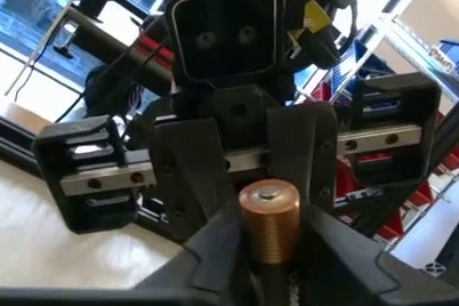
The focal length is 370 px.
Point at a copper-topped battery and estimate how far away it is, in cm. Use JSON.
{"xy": [270, 196], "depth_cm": 8.8}
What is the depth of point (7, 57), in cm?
262.7
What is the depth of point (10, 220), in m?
0.385
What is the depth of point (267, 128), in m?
0.157
